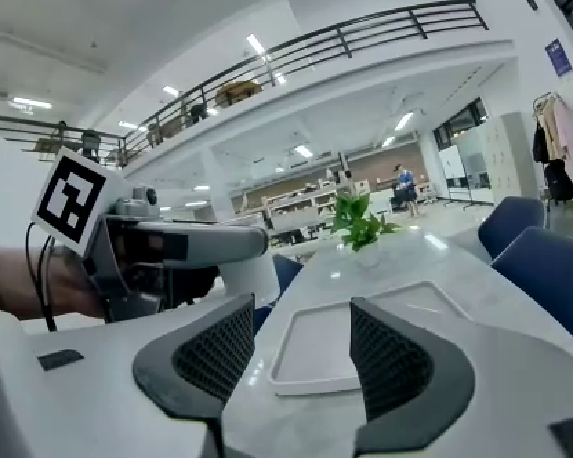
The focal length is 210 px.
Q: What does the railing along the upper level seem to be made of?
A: Metal
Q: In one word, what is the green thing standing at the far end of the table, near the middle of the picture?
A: Plant
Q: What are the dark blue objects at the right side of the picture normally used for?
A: Sitting on
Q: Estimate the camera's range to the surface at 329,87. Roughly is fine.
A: Around 8 ft.
